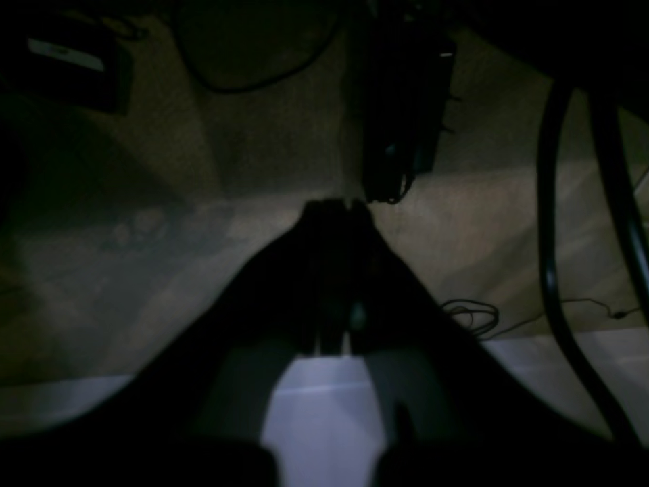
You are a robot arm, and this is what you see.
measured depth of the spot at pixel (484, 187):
89.3 centimetres
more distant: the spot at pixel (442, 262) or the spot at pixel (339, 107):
the spot at pixel (442, 262)
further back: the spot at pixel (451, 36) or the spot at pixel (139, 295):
the spot at pixel (139, 295)
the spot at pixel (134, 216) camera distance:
84.9 centimetres
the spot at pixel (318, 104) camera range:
68.6 centimetres
